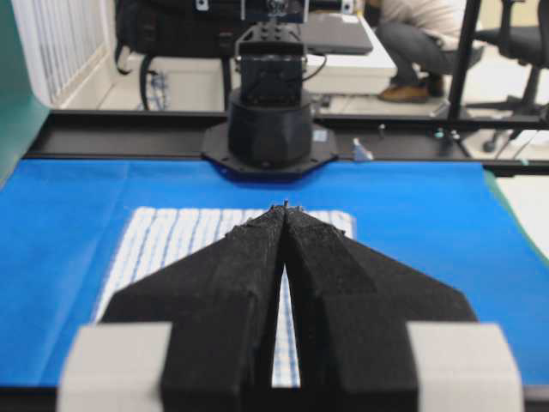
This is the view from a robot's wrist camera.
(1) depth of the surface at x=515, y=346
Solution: around 51.9 cm
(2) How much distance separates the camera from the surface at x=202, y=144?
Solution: around 89.0 cm
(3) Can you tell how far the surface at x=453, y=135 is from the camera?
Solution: around 93.8 cm
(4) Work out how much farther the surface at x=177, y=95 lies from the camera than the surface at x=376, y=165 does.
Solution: around 72.8 cm
